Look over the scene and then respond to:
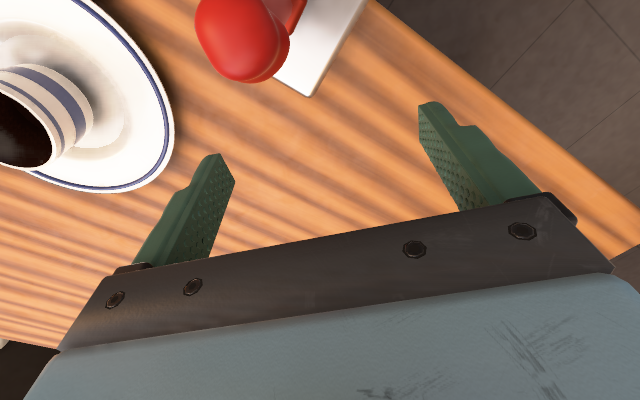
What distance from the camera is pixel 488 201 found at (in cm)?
8.1

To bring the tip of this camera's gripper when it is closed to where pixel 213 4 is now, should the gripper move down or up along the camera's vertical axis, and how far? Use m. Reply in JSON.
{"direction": "up", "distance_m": 0.037}

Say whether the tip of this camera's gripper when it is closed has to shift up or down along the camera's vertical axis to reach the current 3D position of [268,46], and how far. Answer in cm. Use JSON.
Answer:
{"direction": "up", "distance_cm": 2.7}

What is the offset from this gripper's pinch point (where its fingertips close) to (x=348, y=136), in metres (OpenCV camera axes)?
(0.040, -0.059, 0.243)

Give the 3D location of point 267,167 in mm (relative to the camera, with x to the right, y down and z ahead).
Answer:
(-77, -48, 422)

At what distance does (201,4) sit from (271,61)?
0.03 meters

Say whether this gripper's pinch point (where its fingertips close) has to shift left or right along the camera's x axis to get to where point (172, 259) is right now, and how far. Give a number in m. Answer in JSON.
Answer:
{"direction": "left", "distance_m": 0.050}

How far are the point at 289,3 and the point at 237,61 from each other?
14.1cm

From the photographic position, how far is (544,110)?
1.15 meters

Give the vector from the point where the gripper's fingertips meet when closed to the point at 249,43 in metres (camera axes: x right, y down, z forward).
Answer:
(-0.024, -0.027, -0.050)

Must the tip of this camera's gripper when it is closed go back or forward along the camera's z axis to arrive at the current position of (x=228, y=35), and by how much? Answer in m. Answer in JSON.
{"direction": "back", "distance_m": 0.051}

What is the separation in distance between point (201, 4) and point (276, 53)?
1.12 inches

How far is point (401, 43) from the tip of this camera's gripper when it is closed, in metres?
0.25

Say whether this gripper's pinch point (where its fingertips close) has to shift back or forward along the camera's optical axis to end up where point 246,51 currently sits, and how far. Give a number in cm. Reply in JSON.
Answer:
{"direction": "back", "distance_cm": 4.9}

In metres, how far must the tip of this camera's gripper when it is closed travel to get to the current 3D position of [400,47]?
0.25

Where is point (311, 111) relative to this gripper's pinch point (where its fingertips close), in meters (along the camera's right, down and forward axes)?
(-0.010, -0.086, 0.221)

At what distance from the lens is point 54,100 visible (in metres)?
0.29

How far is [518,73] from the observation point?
106.0 cm

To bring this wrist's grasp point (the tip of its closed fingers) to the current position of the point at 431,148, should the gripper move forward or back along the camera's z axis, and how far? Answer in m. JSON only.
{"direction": "back", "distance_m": 0.023}

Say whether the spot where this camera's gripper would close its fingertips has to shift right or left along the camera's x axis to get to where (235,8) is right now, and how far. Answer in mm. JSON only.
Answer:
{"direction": "left", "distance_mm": 27}
